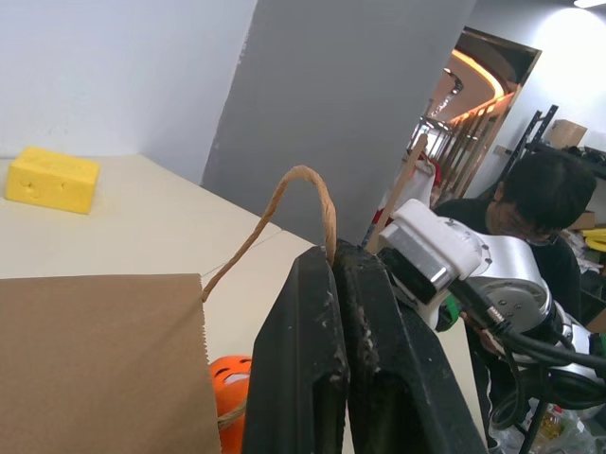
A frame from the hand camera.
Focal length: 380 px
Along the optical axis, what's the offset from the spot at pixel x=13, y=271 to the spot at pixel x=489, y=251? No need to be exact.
-96 mm
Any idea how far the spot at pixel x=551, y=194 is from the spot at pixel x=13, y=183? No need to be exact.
1008 mm
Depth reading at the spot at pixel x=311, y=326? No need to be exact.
61 mm
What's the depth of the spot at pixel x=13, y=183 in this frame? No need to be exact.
468 mm
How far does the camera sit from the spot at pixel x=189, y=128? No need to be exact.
911 mm
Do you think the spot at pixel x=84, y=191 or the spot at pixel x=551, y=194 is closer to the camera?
the spot at pixel x=84, y=191
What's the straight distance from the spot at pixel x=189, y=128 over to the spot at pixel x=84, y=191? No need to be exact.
452 mm
